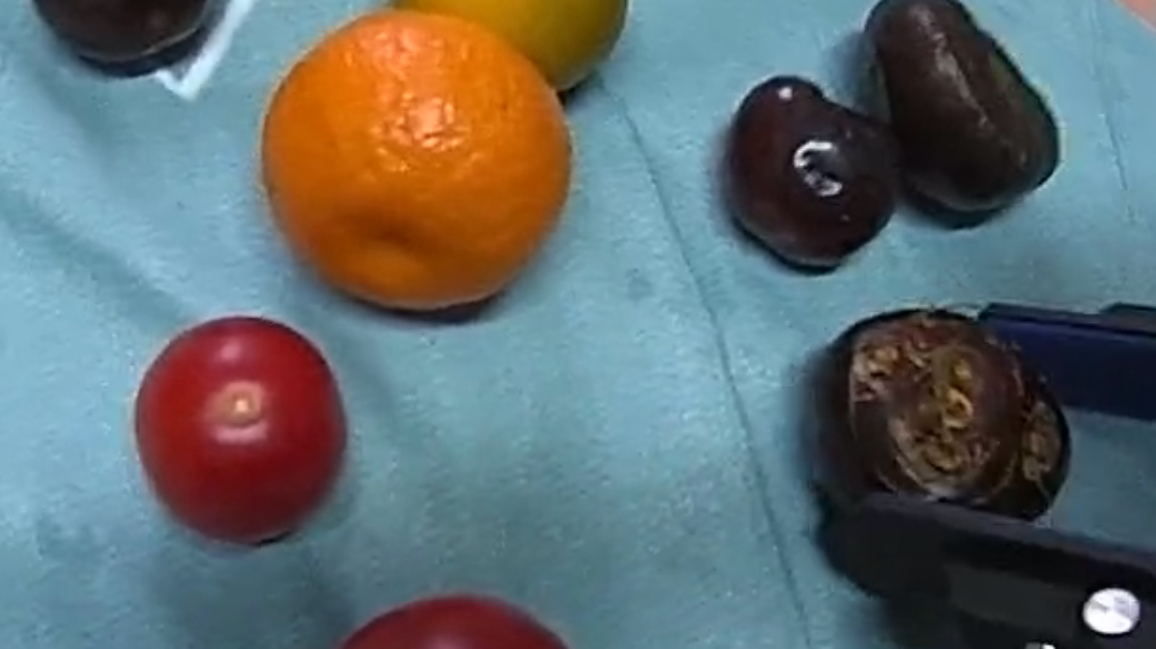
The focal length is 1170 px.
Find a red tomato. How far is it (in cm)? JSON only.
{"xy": [237, 408], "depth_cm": 15.1}
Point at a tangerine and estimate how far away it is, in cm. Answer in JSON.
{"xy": [418, 141], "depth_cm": 15.7}
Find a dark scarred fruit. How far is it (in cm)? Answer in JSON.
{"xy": [808, 176], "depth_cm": 18.6}
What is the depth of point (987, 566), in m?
0.149
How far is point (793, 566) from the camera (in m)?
0.182
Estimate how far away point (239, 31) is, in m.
0.200
